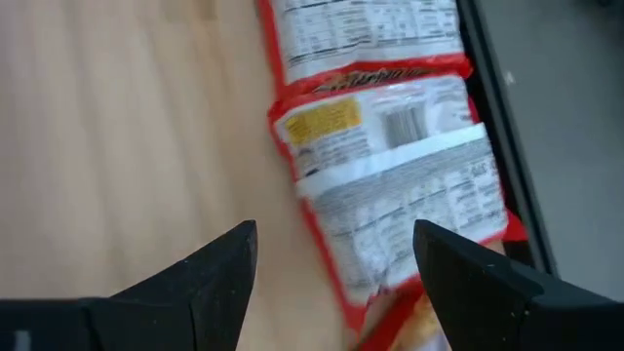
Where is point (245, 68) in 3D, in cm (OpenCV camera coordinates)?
(-3.6, -6.0, 17.7)

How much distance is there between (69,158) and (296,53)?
117 mm

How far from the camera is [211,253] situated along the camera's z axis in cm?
7.8

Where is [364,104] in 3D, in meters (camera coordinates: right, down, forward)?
(0.027, -0.035, 0.154)

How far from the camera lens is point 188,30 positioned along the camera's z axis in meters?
0.169

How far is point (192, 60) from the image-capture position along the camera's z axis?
0.167 m

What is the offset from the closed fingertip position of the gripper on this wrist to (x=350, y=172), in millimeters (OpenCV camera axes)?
(8, -21, 34)

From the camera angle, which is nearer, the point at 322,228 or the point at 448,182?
the point at 322,228

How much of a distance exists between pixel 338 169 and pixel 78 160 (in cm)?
11.9

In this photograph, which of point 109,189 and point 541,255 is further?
point 541,255

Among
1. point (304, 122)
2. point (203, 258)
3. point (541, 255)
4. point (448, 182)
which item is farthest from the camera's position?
point (541, 255)

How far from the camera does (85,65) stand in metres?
0.150

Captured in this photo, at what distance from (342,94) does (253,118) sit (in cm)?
5.2

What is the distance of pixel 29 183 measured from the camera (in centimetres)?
13.6

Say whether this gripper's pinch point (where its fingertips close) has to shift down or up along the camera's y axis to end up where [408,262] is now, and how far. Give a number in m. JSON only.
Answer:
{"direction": "down", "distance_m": 0.024}

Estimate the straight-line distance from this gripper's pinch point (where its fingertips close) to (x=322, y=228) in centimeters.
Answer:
4.4

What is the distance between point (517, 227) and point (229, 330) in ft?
0.662

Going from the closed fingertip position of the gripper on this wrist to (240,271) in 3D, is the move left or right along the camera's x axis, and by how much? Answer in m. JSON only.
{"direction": "left", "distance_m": 0.029}

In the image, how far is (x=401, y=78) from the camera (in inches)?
6.83

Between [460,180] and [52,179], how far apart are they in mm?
203

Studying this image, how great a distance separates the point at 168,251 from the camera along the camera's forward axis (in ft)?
0.494

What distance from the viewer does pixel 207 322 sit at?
0.215 ft

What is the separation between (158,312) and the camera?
1.88 inches

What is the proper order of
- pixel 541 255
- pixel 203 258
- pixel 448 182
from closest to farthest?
pixel 203 258, pixel 448 182, pixel 541 255

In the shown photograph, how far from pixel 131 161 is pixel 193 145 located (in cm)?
3.0

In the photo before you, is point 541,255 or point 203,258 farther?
point 541,255

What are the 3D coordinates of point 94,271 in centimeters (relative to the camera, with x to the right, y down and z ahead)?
(-9.6, 4.2, 13.9)
